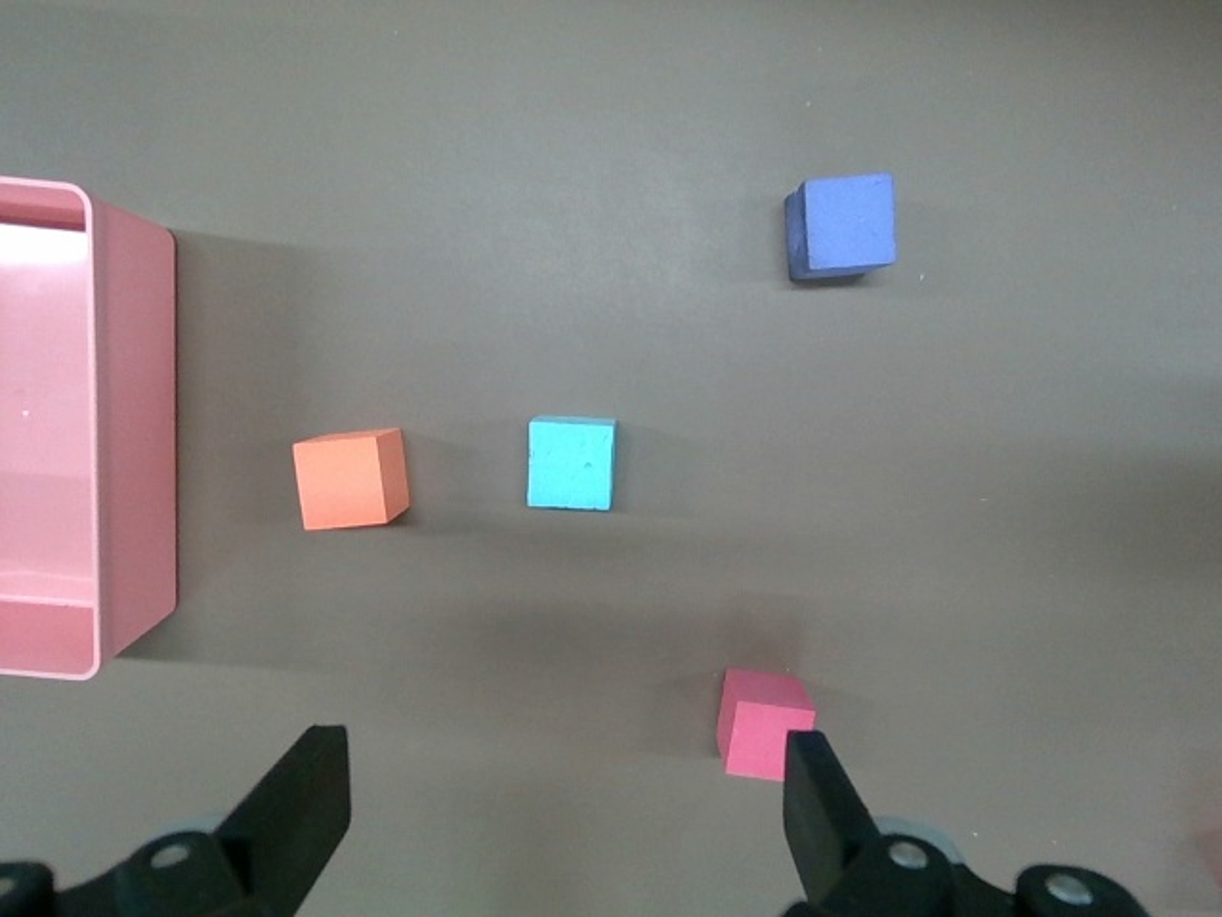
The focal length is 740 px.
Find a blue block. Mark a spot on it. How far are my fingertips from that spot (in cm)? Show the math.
Where the fingertips would meet: at (570, 746), depth ≈ 16.4 cm
Blue block: at (837, 218), depth ≈ 49.1 cm
Forward = object depth − fingertip depth = 49.1 − 16.4 = 32.7 cm
Right of the fingertips ≈ 15.7 cm
Down from the fingertips ≈ -22.7 cm
Total distance = √(forward² + right² + down²) = √(32.7² + 15.7² + (-22.7)²) = 42.8 cm
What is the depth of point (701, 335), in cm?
56.0
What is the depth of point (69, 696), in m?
0.60
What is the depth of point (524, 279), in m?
0.55
